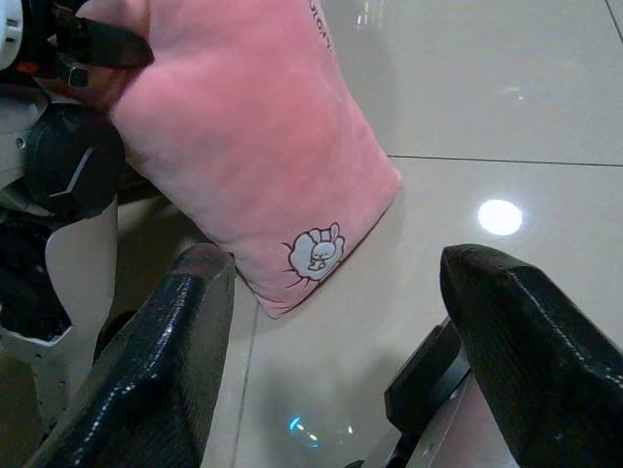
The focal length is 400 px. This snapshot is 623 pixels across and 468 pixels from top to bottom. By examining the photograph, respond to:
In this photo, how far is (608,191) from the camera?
0.526 metres

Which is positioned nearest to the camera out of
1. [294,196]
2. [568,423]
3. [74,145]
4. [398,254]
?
[568,423]

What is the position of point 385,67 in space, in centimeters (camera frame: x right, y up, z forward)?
(12.0, 26.2, 63.8)

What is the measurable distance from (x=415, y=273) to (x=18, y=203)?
0.409m

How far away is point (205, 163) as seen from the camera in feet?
1.133

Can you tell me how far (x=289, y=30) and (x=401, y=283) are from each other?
1.035 ft

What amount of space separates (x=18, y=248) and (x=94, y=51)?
0.158 metres

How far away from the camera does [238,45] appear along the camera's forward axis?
1.020 feet

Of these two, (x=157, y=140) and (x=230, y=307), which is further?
(x=157, y=140)

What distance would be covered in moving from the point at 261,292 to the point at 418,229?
22.0cm

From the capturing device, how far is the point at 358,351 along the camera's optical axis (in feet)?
1.551

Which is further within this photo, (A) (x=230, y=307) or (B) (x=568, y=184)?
(B) (x=568, y=184)

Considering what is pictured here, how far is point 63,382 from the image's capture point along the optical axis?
0.372 metres

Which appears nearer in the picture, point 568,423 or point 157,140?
point 568,423

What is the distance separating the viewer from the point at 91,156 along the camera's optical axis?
0.949 ft

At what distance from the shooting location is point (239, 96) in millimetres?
327

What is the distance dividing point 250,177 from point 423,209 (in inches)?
10.49

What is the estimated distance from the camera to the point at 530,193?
20.96 inches

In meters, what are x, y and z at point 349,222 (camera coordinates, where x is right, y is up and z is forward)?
(0.044, 0.009, 0.459)

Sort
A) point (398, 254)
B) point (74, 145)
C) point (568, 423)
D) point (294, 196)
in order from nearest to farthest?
point (568, 423)
point (74, 145)
point (294, 196)
point (398, 254)

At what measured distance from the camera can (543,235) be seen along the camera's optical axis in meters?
0.505

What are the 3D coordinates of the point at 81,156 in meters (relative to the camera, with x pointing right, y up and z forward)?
(-0.165, 0.053, 0.283)

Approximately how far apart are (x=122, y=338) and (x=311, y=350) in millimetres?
438
